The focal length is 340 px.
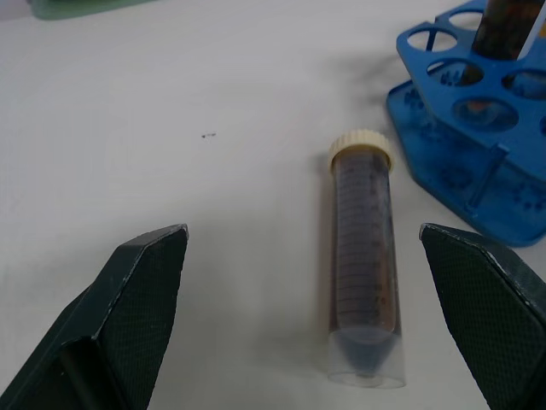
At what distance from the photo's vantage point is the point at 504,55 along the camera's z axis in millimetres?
174

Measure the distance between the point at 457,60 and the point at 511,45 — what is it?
24 mm

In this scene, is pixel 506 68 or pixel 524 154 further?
pixel 506 68

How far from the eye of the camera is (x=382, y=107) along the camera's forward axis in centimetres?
23.4

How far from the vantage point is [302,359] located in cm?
13.6

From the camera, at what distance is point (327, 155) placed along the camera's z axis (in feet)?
0.692

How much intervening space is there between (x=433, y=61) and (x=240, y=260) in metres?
0.150

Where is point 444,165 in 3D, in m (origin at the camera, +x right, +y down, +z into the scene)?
(0.097, -0.023, 0.189)

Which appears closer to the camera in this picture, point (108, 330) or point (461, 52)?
point (108, 330)

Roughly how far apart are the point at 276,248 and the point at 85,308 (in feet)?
0.383

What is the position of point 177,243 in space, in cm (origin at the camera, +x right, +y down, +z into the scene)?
(-2.6, 1.0, 9.1)

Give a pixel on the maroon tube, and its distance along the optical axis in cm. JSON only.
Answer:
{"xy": [365, 281], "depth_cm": 12.9}

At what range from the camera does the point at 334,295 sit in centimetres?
13.4

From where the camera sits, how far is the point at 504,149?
0.447ft

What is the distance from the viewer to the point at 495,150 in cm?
13.9

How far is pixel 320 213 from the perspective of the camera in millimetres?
183

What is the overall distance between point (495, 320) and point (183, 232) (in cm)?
7.8
